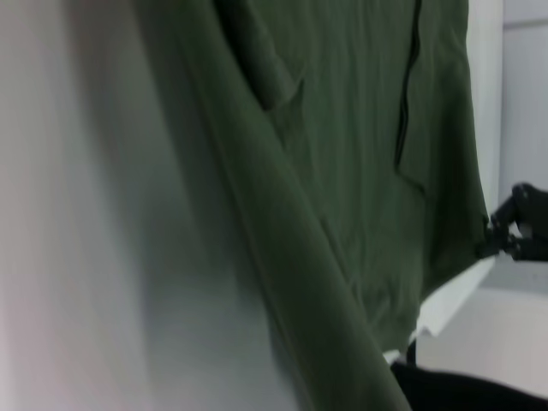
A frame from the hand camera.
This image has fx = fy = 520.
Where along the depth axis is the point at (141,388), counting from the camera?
Roughly 21.8 cm
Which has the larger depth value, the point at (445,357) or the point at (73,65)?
The point at (445,357)
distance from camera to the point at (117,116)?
Roughly 19.8 cm
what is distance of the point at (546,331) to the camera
Roughly 216.7 cm
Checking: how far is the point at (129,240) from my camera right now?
Roughly 20.7 cm
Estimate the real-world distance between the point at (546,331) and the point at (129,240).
Roughly 235.1 cm
